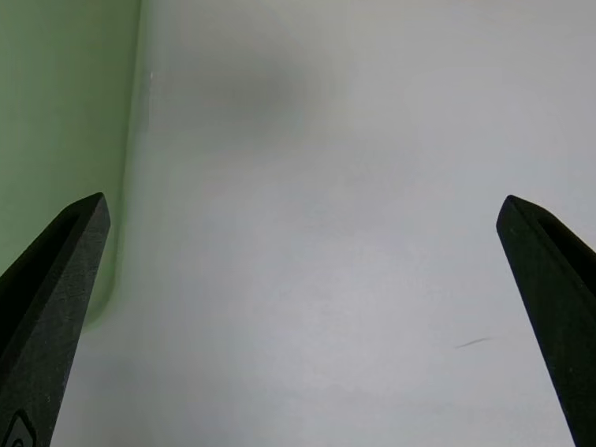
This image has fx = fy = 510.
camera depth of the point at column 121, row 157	26.2 centimeters
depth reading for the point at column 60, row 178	25.9 centimeters
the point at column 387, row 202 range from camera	28.2 centimeters
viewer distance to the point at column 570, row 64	28.5 centimeters
